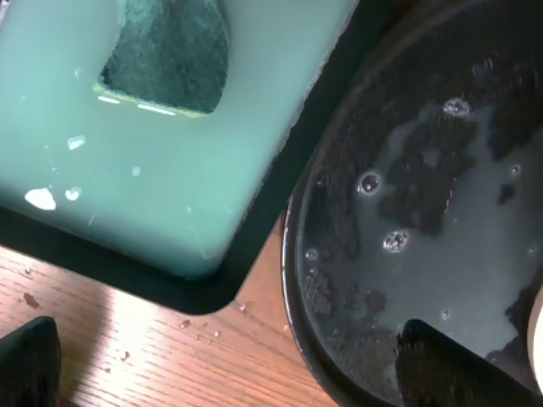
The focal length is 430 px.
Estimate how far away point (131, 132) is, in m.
0.25
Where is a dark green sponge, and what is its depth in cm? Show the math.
Position in the image: (168, 61)
Opposite edges: (122, 27), (226, 34)
Size in the image = √((226 - 122)² + (34 - 27)²) = 104 px
True size ≈ 5.7 cm
Distance from the camera = focal length × true size / size in the image = 430 × 5.7 / 104 = 23.6 cm
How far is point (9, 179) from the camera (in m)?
0.25
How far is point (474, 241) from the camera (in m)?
0.31
